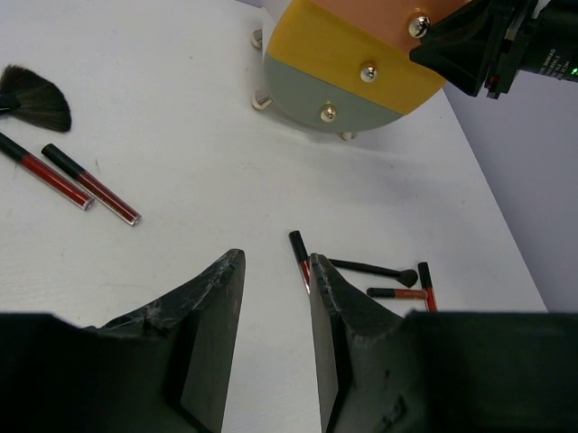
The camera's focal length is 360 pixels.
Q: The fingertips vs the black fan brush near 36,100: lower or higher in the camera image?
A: In the camera image, the fingertips appear lower than the black fan brush near 36,100.
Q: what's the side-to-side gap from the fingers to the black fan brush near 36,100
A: That's 0.236 m to the left.
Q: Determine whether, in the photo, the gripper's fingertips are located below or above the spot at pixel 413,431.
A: The gripper's fingertips appear above the spot at pixel 413,431 in the photo.
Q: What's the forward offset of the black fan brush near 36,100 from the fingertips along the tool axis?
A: Something like 0.215 m.
